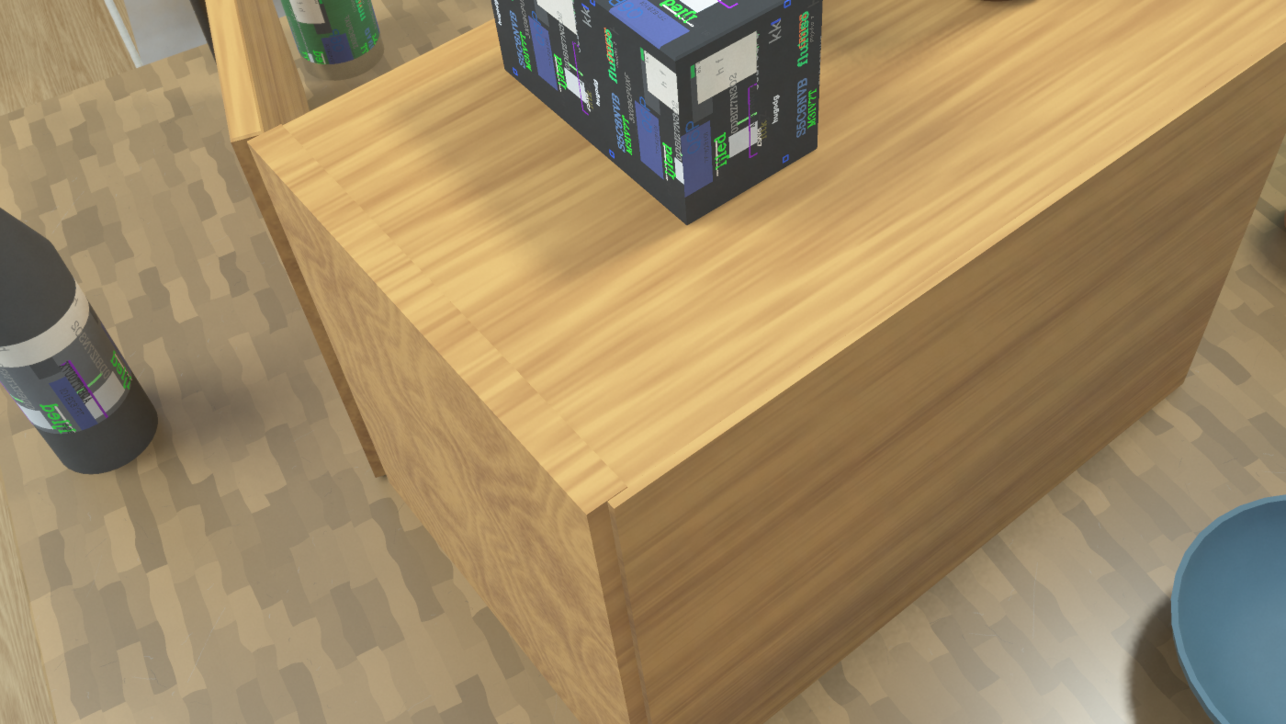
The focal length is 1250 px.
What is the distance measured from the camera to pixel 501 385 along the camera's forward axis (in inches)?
16.53

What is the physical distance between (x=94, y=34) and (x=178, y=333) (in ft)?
5.332

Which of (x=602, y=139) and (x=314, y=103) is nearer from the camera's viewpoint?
(x=602, y=139)

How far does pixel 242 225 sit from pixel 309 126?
360mm

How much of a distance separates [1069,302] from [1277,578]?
0.682 ft

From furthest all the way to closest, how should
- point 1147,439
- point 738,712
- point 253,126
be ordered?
1. point 1147,439
2. point 738,712
3. point 253,126

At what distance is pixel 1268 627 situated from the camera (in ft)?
1.984

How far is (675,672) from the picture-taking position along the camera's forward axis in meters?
0.493

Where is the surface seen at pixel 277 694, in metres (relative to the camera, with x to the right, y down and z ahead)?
(-0.183, 0.167, 0.628)

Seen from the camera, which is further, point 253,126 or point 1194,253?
point 1194,253

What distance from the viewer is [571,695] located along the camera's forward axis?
1.912 feet

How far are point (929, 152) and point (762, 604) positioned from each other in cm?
19.1

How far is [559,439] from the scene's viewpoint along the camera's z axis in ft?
1.324

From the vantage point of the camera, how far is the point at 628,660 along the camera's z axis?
1.533 feet

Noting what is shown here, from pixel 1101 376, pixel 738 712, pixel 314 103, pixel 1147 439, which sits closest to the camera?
pixel 738 712

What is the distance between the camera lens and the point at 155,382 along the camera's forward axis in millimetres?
767

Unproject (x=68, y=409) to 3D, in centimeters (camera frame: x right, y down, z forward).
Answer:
(-31.3, 2.6, 68.1)

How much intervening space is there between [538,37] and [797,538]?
0.220m

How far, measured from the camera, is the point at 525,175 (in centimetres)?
48.7

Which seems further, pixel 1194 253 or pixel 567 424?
pixel 1194 253

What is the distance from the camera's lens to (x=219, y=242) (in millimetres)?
842

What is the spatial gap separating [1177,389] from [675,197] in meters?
0.387

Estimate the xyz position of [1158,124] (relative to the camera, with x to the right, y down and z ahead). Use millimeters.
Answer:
(197, -91, 477)
